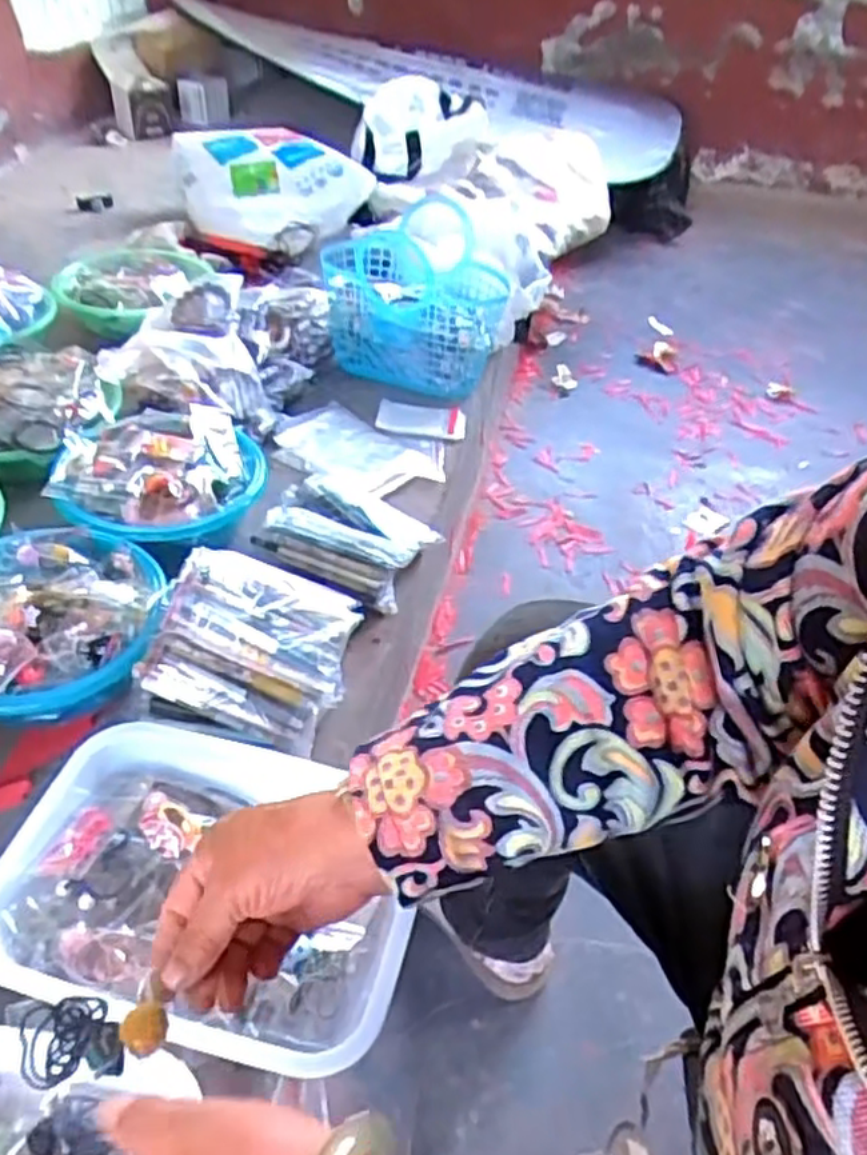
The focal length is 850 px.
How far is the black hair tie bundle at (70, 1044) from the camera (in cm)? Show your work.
Opposite edges: (20, 1043), (121, 1043)
Real size ≈ 4.7 cm
Size in pixels = 121 − 20 = 101 px
Distance from the camera = focal length × real size ÷ size in pixels = 850 × 4.7 ÷ 101 = 39.6 cm
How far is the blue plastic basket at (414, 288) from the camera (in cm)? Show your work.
Opposite edges: (438, 196), (438, 401)
Real size ≈ 28.7 cm
Size in pixels = 401 − 196 = 205 px
Distance from the camera = focal length × real size ÷ size in pixels = 850 × 28.7 ÷ 205 = 119.0 cm
